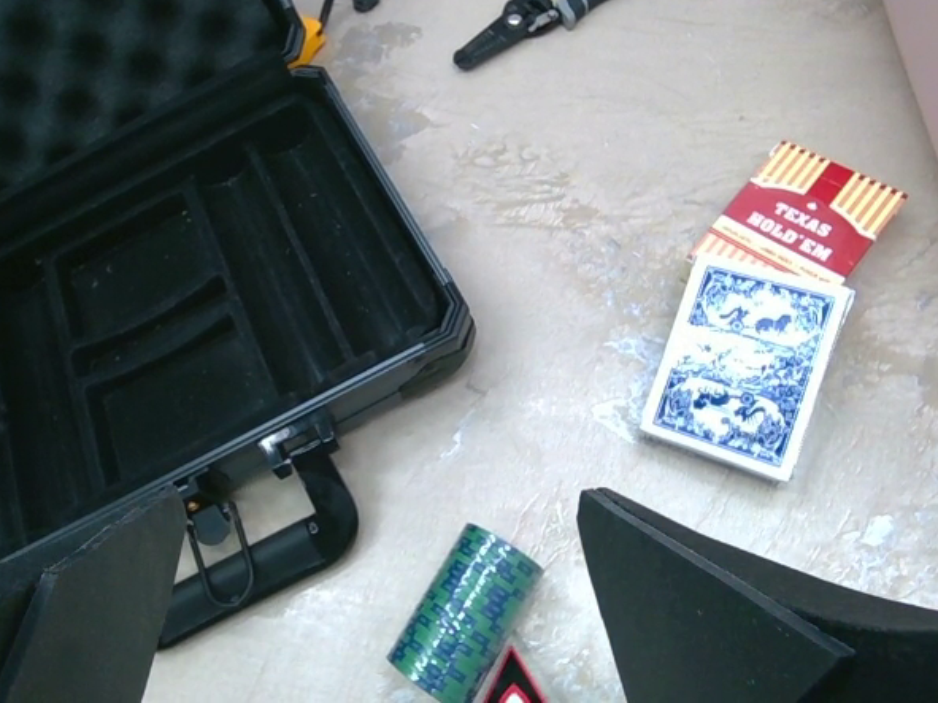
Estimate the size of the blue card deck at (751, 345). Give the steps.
Physical size ≈ 9.0 cm
Endpoints: (714, 457), (777, 269)
Apparent size = √((777 − 714)² + (457 − 269)²) = 198 px
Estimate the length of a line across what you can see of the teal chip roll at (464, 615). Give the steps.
Physical size ≈ 3.7 cm
Endpoints: (426, 593), (505, 640)
Apparent size = √((505 − 426)² + (640 − 593)²) = 92 px
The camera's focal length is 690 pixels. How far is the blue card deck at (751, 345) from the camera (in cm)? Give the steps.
Distance from the camera = focal length × physical size ÷ apparent size = 690 × 9.0 ÷ 198 = 31.4 cm
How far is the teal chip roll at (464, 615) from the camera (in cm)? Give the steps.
Distance from the camera = focal length × physical size ÷ apparent size = 690 × 3.7 ÷ 92 = 27.8 cm
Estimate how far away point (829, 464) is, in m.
0.310
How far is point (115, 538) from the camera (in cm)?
10.8
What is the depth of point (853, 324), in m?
0.334
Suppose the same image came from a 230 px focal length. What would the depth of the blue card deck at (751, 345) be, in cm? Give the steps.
Distance from the camera = focal length × physical size ÷ apparent size = 230 × 9.0 ÷ 198 = 10.5 cm
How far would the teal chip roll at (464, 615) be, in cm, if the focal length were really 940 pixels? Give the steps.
Distance from the camera = focal length × physical size ÷ apparent size = 940 × 3.7 ÷ 92 = 37.8 cm
